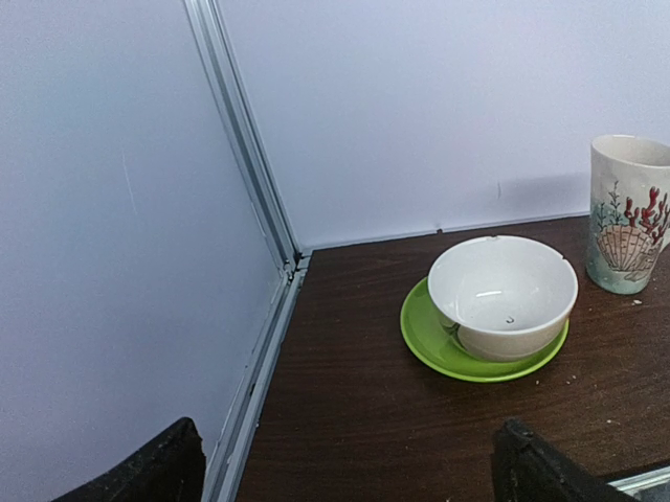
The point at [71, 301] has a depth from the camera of 18cm.
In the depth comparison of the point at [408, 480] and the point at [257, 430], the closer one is the point at [408, 480].
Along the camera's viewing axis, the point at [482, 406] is 24cm out.
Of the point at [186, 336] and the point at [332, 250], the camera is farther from the point at [332, 250].
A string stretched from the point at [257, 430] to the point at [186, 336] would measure 10cm.
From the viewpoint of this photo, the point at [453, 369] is 26cm away.
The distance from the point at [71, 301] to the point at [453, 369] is 28cm.
